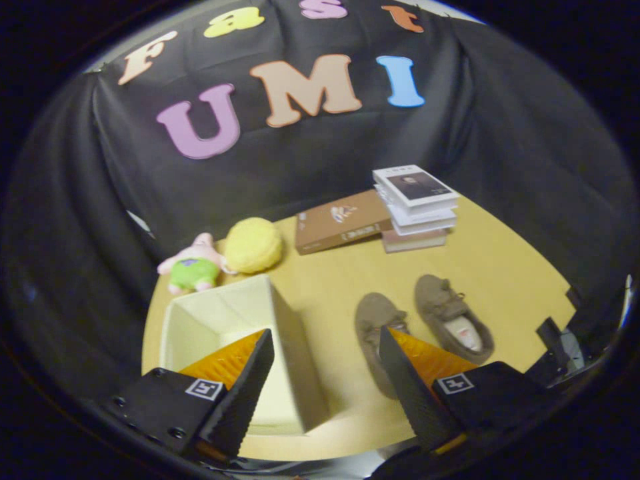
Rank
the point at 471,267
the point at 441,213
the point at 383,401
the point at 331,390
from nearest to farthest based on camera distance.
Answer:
the point at 383,401 < the point at 331,390 < the point at 471,267 < the point at 441,213

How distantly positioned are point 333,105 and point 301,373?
0.869m

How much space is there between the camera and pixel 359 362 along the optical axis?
1.016ft

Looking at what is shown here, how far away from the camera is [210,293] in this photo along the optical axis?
0.317 m

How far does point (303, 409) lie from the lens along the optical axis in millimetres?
166

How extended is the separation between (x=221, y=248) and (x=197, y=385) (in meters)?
0.725

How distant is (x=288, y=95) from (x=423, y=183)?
0.566 metres

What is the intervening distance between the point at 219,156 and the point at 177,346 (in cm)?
71.9

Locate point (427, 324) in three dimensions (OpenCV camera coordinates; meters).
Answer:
(0.197, 0.176, 0.338)

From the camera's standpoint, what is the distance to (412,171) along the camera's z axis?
66.6 centimetres

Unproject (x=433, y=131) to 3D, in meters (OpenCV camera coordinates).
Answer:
(0.493, -0.557, 0.758)

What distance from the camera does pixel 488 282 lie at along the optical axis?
37.3cm

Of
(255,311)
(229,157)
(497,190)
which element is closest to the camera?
(255,311)

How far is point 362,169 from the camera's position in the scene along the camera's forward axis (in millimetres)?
844

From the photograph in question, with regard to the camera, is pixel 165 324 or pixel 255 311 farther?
pixel 255 311

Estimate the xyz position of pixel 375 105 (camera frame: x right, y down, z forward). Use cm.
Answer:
(20.2, -59.5, 66.4)

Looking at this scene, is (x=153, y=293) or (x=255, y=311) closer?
(x=255, y=311)

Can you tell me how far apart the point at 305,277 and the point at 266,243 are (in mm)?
138

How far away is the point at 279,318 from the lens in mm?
272

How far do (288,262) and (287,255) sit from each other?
0.032 m

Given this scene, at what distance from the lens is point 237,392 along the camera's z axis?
65 millimetres

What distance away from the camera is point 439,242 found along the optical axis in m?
0.492

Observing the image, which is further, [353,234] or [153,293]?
[153,293]
